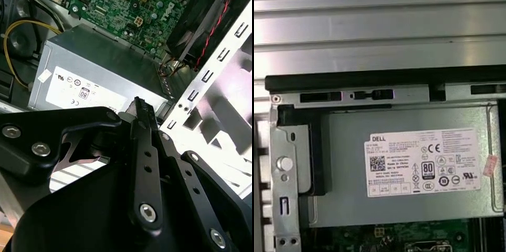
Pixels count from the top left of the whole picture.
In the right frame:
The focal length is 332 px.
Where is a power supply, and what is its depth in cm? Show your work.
Pixel: (407, 166)
Edge pixels: (321, 165), (499, 153)
Size in pixels = sqrt((499 - 321)^2 + (165 - 153)^2) = 178 px
Physical size: about 12.1 cm
Distance = focal length * physical size / size in pixels = 332 * 12.1 / 178 = 22.6 cm
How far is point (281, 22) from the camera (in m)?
0.384
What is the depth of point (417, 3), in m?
0.388
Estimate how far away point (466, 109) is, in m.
0.224
